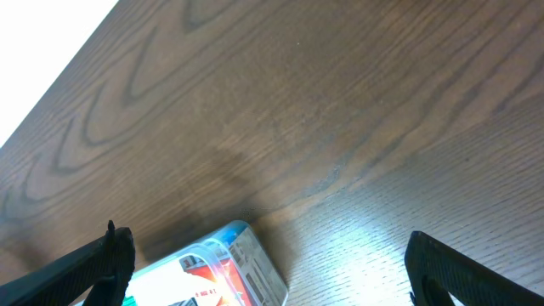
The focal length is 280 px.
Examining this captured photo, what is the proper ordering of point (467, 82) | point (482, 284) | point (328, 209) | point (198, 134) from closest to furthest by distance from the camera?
point (482, 284)
point (467, 82)
point (328, 209)
point (198, 134)

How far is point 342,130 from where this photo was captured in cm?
27.7

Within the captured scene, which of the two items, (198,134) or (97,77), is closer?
(198,134)

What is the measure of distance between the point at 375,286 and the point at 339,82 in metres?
0.22

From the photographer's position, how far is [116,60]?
36.4 centimetres

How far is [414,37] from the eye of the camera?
24.3cm

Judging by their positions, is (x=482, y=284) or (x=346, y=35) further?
(x=346, y=35)

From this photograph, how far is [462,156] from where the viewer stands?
0.801 feet

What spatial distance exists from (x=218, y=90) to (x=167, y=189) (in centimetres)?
15.2

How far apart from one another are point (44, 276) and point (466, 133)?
0.952 ft

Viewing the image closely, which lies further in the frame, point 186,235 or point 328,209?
point 186,235

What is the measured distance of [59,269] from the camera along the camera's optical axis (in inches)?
2.71

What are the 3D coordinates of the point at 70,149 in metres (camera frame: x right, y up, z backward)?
(-0.309, 0.004, -0.423)

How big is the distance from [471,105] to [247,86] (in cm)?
21.3

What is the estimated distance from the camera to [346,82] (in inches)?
10.58

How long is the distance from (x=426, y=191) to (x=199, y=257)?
0.767 feet

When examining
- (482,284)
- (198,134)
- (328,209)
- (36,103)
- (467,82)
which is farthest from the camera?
(36,103)

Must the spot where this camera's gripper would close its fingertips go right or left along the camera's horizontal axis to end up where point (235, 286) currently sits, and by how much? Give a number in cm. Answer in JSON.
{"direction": "left", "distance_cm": 3.3}

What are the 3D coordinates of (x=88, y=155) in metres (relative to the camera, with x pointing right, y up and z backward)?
(-0.271, -0.005, -0.411)

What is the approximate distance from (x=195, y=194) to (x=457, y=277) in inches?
12.54

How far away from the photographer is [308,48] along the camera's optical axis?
0.28 meters

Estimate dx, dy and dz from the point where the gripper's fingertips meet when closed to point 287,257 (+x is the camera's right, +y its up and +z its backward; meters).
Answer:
(0.021, -0.088, -0.226)

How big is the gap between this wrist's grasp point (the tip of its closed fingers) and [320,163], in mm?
204

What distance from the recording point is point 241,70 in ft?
1.00

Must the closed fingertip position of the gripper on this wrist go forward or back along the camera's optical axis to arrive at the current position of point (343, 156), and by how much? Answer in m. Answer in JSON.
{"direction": "forward", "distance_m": 0.186}

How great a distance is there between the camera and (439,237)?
26.0cm

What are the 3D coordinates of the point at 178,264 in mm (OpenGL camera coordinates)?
(-100, -124, -302)
